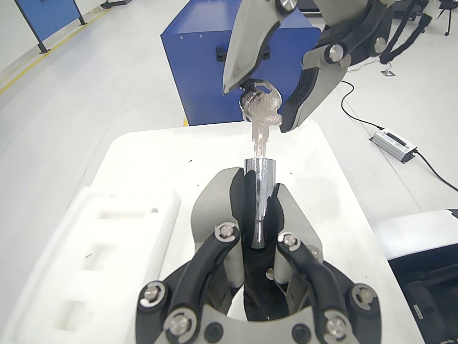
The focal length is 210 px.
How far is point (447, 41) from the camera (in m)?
2.837
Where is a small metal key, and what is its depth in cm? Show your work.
Pixel: (260, 105)
Opposite edges: (243, 118), (281, 118)
Size in the image = 281 - 243 = 38 px
Physical size ≈ 2.2 cm
Distance from the camera = focal length × physical size / size in the image = 210 × 2.2 / 38 = 12.2 cm
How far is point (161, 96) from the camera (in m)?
1.884
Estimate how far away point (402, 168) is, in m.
1.316
